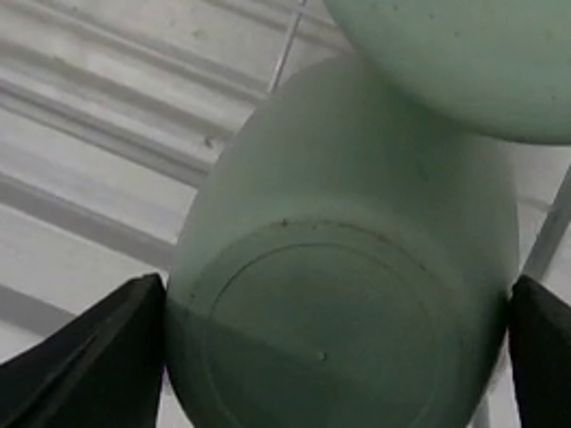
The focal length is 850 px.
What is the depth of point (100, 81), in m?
0.285
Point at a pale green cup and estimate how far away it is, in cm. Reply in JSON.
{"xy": [347, 269], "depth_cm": 12.4}
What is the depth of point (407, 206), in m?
0.127
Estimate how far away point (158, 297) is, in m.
0.137
